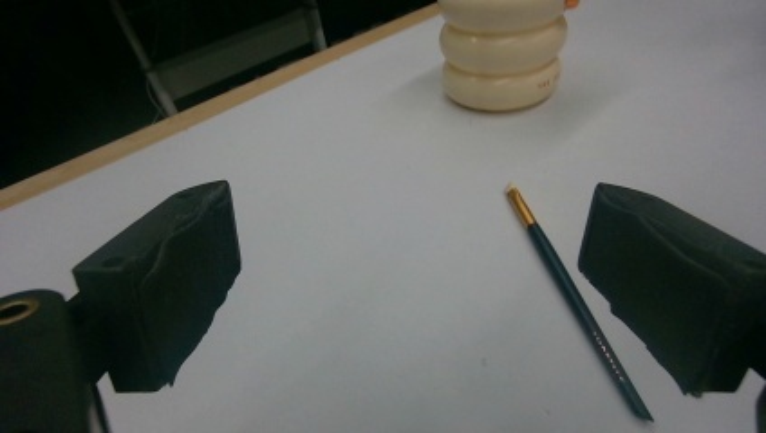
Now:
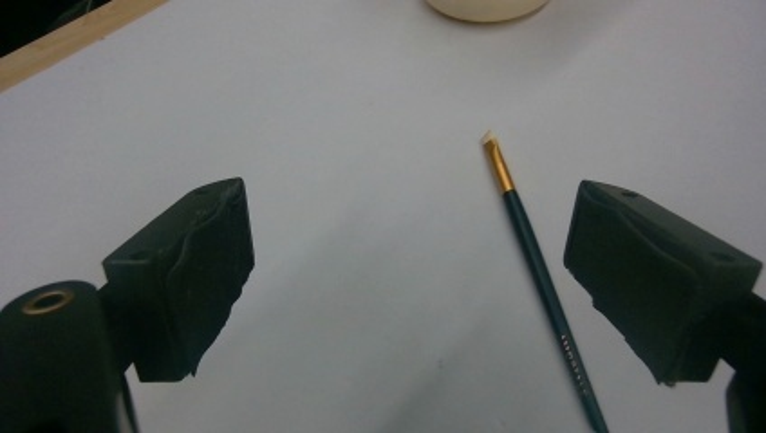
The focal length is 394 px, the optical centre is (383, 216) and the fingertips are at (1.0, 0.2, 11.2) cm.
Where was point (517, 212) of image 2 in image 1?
[541, 240]
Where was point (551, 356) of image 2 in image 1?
[585, 349]
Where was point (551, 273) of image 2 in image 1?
[576, 285]
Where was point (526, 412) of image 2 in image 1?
[567, 398]
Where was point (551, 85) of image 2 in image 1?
[560, 150]
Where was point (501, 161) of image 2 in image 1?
[523, 203]
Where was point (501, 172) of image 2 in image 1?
[523, 211]
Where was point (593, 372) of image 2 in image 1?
[626, 363]
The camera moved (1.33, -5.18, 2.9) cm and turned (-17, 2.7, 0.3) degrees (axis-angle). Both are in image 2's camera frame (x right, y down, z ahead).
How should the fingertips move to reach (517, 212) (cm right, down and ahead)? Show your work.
In image 1: (541, 240)
Lens distortion: small
With the camera's turn undone = (541, 240) rotated by (17, -2.7, -0.3) degrees = (523, 121)
Disparity in y = 121 − 212 = -91 px
Pixels from centre = 121 − 216 = -95 px
Depth = (focal length × move down − pixels from centre × move ahead) ÷ disparity = (394 × (-5.18) − (-95) × 2.9) ÷ (-91) = (-2040.92 − (-275.5)) ÷ (-91) = -1765.42 ÷ (-91) = 19.4 cm
Right of the camera = (x − centre x) × depth ÷ focal length = (517 − 383) × 19.4 ÷ 394 = 6.6 cm
Down from the camera = (y − centre y) × depth ÷ focal length = (212 − 216) × 19.4 ÷ 394 = -0.2 cm
From the fingertips = (right, down, depth) − fingertips = (6.6, -0.2, 19.4) − (1.0, 0.2, 11.2) = (5.6, -0.4, 8.2) cm
Would closing now pinch that exact spot? no
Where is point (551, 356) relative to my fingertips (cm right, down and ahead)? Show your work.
In image 1: (585, 349)
Lens distortion: small
With the camera's turn undone = (585, 349) rotated by (17, -2.7, -0.3) degrees = (553, 225)
Disparity in y = 225 − 356 = -131 px
Pixels from centre = 225 − 216 = 9 px
Depth = (focal length × move down − pixels from centre × move ahead) ÷ disparity = (394 × (-5.18) − 9 × 2.9) ÷ (-131) = (-2040.92 − 26.1) ÷ (-131) = -2067.02 ÷ (-131) = 15.8 cm
Right of the camera = (x − centre x) × depth ÷ focal length = (551 − 383) × 15.8 ÷ 394 = 6.7 cm
Down from the camera = (y − centre y) × depth ÷ focal length = (356 − 216) × 15.8 ÷ 394 = 5.6 cm
From the fingertips = (right, down, depth) − fingertips = (6.7, 5.6, 15.8) − (1.0, 0.2, 11.2) = (5.7, 5.4, 4.6) cm
Would closing now pinch that exact spot? no
